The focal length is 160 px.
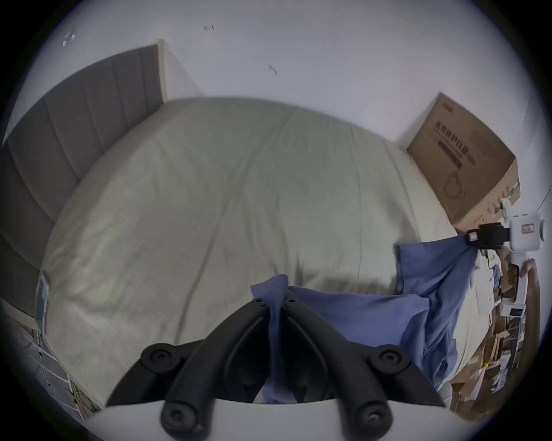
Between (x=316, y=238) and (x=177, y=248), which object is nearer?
(x=177, y=248)

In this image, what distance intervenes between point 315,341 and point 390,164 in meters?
0.718

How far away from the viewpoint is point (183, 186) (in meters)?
0.294

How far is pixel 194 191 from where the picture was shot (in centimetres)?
29.2

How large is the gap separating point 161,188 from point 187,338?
28.2 centimetres

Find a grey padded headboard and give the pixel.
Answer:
[74, 125]

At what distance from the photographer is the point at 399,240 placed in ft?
1.066

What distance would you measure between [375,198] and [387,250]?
0.153 meters

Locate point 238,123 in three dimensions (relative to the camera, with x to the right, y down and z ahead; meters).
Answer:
(-0.128, -0.329, 0.474)

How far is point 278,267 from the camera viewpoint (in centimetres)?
24.6

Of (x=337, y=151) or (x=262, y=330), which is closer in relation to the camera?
(x=262, y=330)

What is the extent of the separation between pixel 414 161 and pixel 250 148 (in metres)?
0.962

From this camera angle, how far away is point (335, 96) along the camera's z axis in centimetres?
62.5

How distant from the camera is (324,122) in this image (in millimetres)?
613

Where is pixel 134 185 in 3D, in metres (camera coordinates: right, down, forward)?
(-0.322, -0.080, 0.273)

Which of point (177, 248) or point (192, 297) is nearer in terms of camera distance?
point (192, 297)

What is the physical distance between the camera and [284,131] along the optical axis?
0.484 metres

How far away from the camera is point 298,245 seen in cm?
27.1
